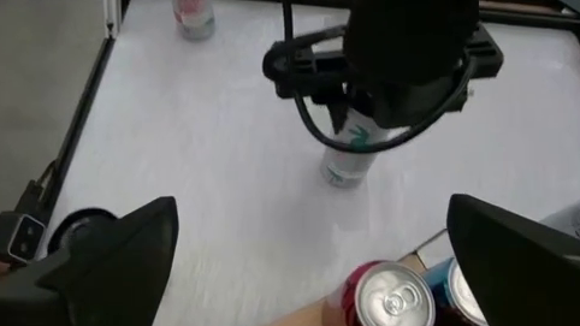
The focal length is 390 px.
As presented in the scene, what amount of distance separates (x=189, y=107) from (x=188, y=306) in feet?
0.832

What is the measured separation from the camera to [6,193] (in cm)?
128.3

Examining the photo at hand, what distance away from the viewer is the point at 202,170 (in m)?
0.485

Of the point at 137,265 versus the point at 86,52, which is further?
the point at 86,52

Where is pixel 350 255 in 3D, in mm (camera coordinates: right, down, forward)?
(68, 105, 451)

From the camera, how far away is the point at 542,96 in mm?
578

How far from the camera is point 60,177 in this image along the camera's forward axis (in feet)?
1.532

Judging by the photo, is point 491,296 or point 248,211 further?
point 248,211

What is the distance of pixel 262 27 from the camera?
0.603m

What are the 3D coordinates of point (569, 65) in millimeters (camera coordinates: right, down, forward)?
(428, -149, 611)

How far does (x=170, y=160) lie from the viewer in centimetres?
48.8

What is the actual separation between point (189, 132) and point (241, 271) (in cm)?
19.1

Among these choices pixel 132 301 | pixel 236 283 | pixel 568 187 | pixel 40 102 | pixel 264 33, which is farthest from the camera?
pixel 40 102

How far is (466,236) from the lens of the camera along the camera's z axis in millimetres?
105

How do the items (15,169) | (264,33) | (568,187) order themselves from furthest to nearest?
1. (15,169)
2. (264,33)
3. (568,187)

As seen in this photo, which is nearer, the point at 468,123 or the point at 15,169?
the point at 468,123

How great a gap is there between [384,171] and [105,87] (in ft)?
1.289

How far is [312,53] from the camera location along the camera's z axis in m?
0.310

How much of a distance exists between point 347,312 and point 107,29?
526mm

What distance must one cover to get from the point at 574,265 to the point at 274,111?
472 millimetres

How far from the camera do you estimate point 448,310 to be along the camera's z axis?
0.269m

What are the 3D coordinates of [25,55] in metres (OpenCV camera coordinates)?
(-1.083, -0.438, 1.554)

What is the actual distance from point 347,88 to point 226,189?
210mm
